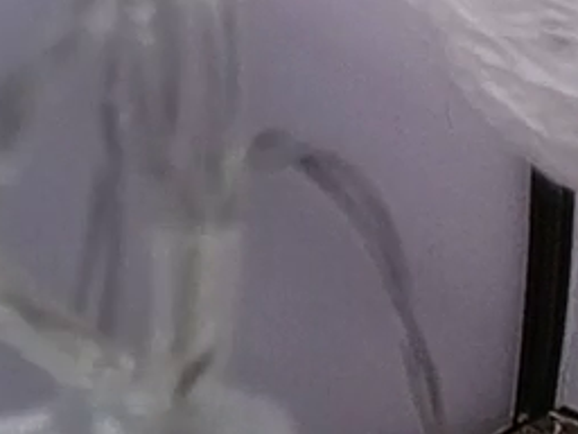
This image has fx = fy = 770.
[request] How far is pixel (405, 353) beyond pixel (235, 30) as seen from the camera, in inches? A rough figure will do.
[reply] 6 inches farther.
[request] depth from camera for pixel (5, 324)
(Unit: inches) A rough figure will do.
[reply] Pixel (5, 324) sits about 16 inches away.
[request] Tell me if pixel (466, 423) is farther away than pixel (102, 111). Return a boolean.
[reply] True
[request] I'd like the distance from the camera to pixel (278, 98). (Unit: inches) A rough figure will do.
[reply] Roughly 19 inches from the viewpoint.
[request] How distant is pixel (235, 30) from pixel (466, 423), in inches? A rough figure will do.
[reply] Straight line: 17 inches.
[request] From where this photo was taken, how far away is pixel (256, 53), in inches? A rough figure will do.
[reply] 19 inches or so.
